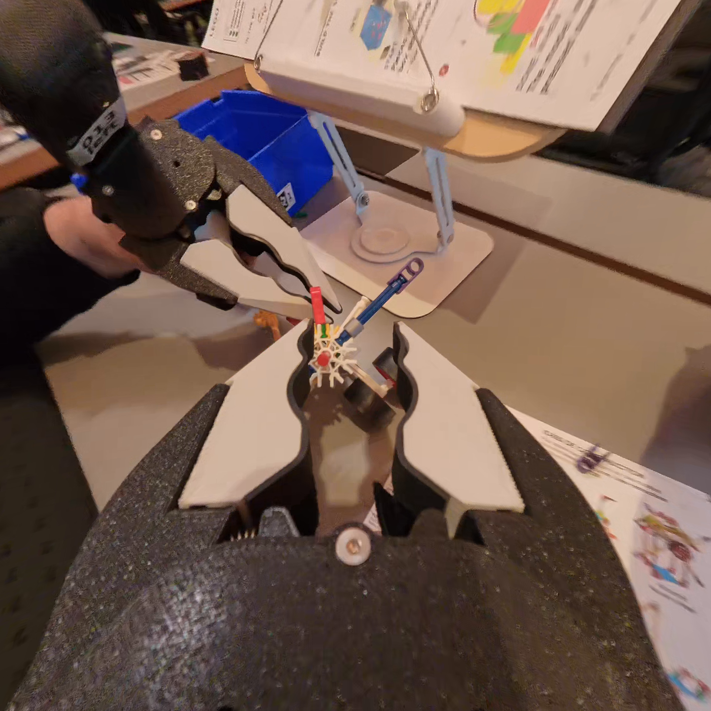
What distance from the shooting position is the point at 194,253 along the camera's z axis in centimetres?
18.7

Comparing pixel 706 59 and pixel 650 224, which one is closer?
pixel 650 224

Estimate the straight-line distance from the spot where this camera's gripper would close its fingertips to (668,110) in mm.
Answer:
1349

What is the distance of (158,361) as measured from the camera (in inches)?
12.80

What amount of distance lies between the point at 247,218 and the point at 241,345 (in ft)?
0.527

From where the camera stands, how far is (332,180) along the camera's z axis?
49.0 cm

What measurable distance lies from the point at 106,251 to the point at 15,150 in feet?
2.027

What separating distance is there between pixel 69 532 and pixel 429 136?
0.385 m

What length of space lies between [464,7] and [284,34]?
176 millimetres

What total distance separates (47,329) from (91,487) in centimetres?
18.2

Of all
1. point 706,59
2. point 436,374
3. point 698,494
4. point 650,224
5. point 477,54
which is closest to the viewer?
point 436,374

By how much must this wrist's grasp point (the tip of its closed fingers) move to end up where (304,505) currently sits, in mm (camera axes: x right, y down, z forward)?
(-39, 128, 74)

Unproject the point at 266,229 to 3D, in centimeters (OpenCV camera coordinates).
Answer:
(-5.8, -8.3, 19.6)

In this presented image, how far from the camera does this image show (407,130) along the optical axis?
207 mm

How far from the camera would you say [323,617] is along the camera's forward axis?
0.142ft

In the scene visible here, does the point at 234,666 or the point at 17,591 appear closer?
the point at 234,666

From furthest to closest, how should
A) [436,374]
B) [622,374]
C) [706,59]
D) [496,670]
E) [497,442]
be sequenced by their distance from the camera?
[706,59]
[622,374]
[436,374]
[497,442]
[496,670]

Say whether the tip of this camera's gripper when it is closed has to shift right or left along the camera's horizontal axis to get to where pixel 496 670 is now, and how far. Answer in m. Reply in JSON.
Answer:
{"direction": "right", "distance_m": 0.018}

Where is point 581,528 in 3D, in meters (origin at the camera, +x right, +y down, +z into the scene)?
(0.044, 0.034, 0.058)

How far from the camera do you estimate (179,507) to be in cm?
6.1

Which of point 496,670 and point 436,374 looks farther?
point 436,374

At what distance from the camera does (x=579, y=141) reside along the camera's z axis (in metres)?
1.046

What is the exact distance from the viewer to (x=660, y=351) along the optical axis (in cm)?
25.9

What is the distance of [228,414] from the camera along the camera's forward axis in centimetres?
8.3

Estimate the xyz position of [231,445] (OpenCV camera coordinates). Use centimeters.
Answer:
(-3.1, 2.2, 7.4)

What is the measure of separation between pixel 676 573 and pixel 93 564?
0.876 feet

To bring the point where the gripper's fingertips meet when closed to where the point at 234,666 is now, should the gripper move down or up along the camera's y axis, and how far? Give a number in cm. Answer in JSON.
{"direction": "down", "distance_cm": 5.6}
